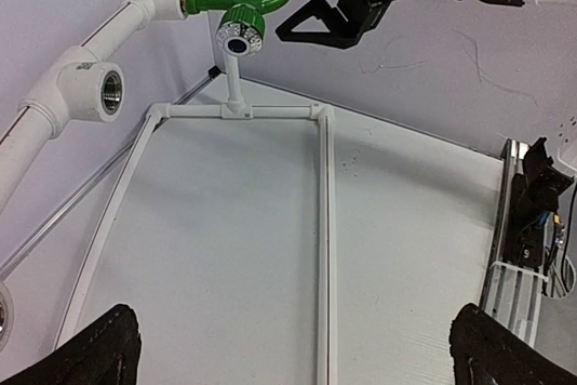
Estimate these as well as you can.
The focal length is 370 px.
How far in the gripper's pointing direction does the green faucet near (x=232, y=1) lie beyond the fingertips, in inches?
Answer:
roughly 10.3 in
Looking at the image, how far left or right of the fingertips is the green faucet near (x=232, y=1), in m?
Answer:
left 0.059 m
